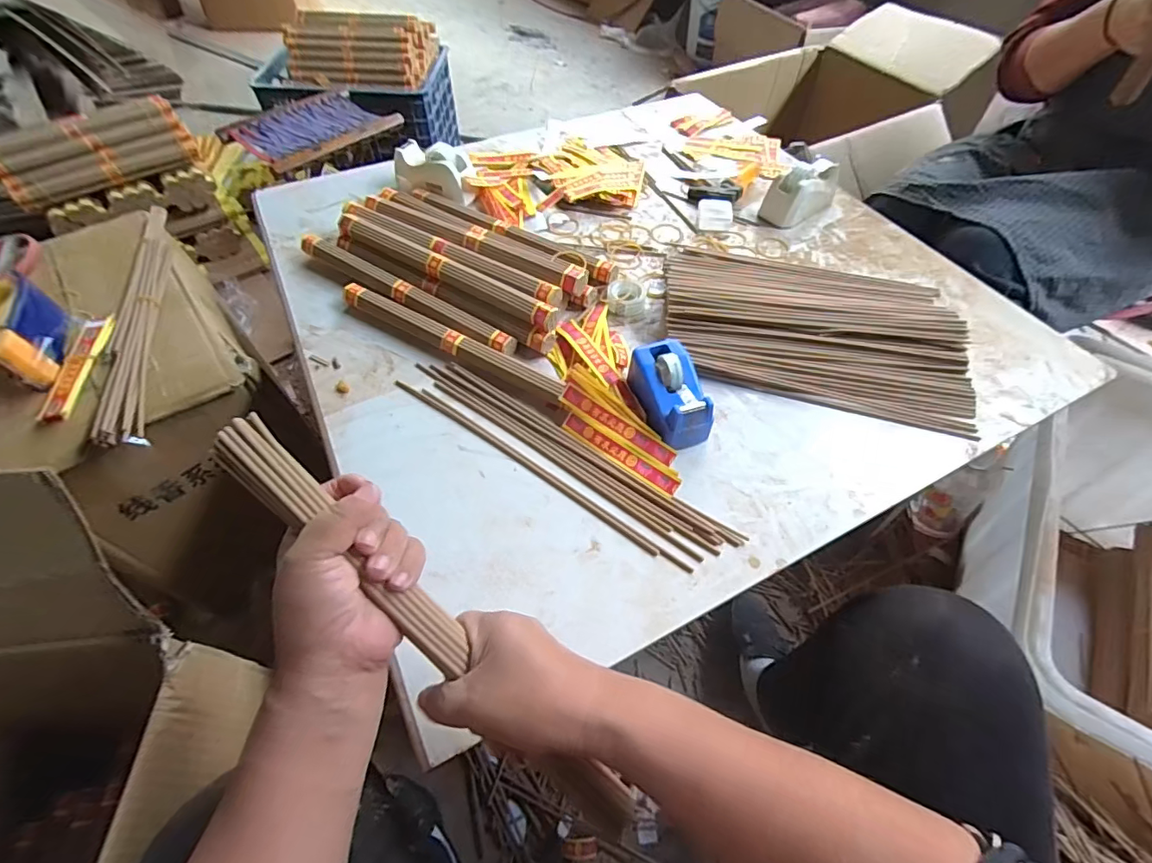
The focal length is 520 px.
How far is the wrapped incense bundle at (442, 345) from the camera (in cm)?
56.6
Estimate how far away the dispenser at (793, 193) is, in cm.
73.0
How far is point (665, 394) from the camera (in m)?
0.484
